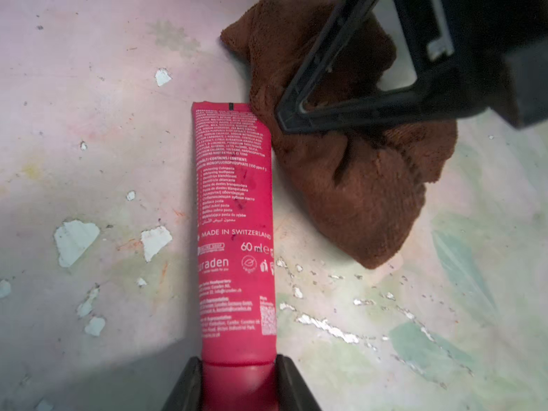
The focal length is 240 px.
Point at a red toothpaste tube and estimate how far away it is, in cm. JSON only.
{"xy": [236, 262], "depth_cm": 9.6}
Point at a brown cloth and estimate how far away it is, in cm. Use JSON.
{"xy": [360, 173], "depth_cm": 10.2}
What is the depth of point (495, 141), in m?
0.17
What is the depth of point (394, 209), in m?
0.10
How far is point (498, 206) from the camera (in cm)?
15.3
